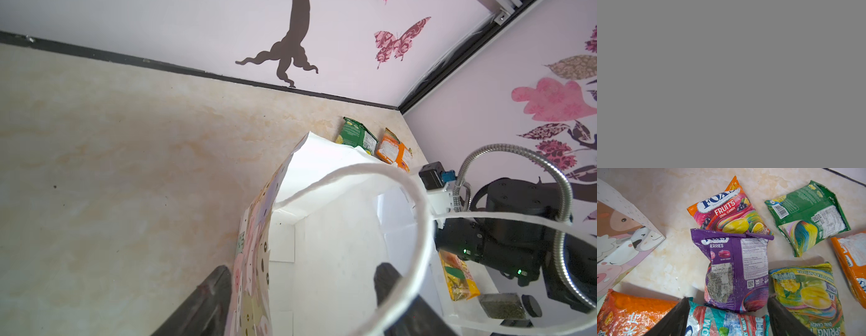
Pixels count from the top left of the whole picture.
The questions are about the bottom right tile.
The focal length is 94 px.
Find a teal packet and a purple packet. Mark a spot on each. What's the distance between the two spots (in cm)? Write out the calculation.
Teal packet: at (725, 322), depth ≈ 14.1 cm
Purple packet: at (735, 267), depth ≈ 14.6 cm
Difference across the image ≈ 7.8 cm
Depth difference = 14.6 − 14.1 = 0.5 cm
Total distance = √(difference across the image² + depth difference²) = √(7.8² + 0.5²) = 7.8 cm
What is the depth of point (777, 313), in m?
0.083
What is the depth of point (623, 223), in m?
0.126
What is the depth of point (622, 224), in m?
0.126
